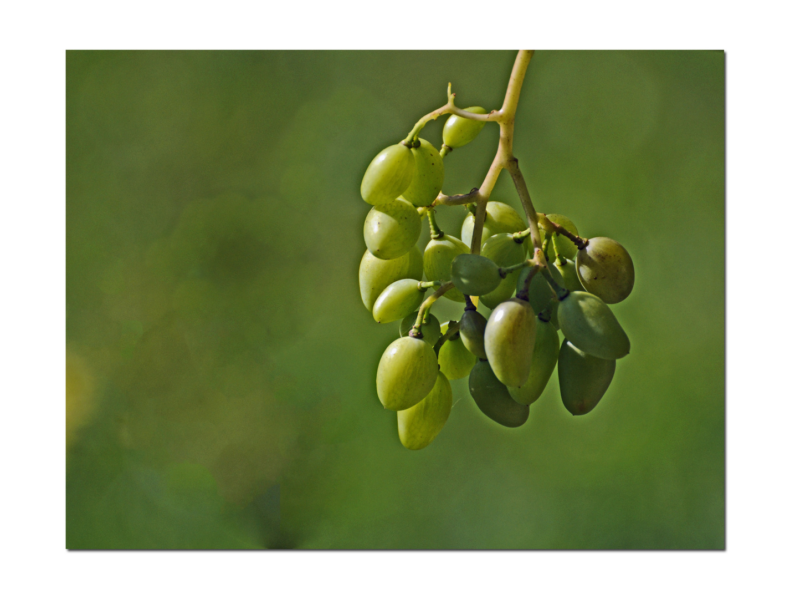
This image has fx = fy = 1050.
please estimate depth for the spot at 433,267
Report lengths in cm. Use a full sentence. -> The spot at 433,267 appears at a camera distance of 27.0 cm.
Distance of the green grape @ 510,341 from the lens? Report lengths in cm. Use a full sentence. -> The camera is separated from the green grape @ 510,341 by 23.1 cm.
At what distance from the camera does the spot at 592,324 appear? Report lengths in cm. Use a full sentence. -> The spot at 592,324 is at a depth of 23.6 cm.
